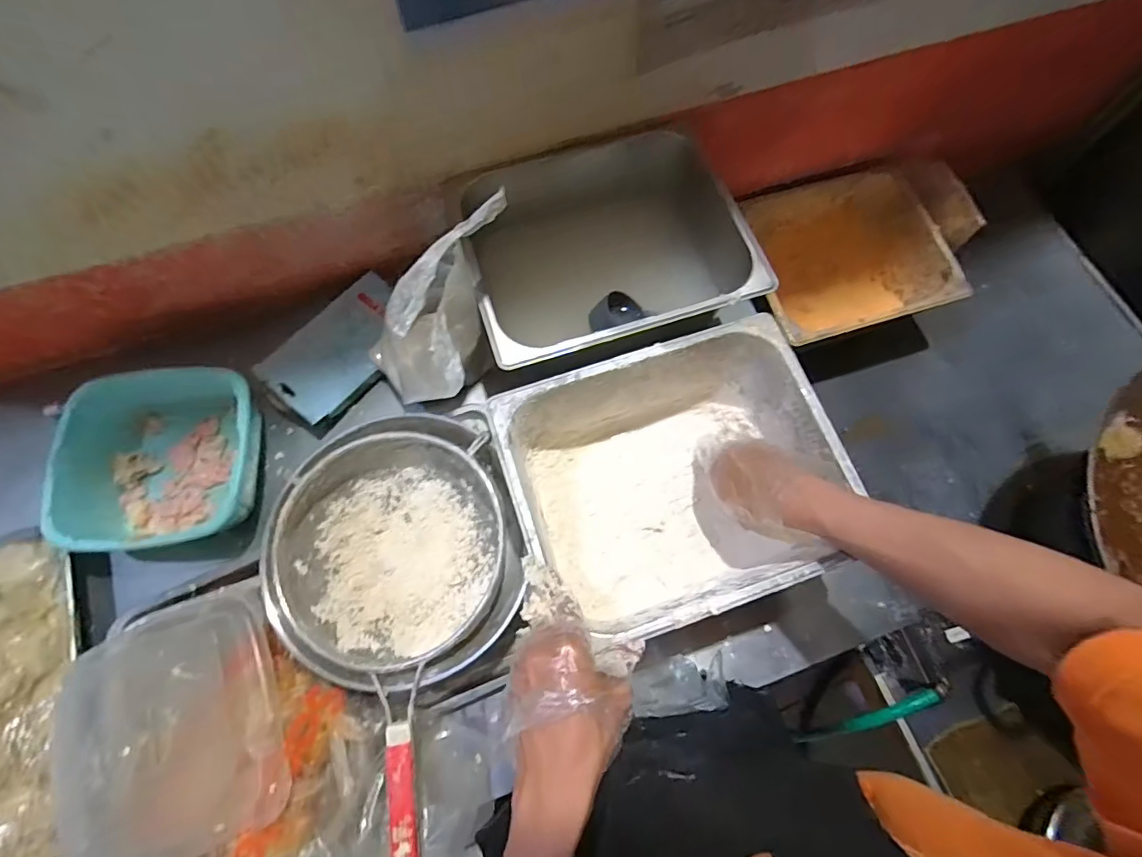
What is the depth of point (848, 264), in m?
0.803
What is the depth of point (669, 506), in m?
0.489
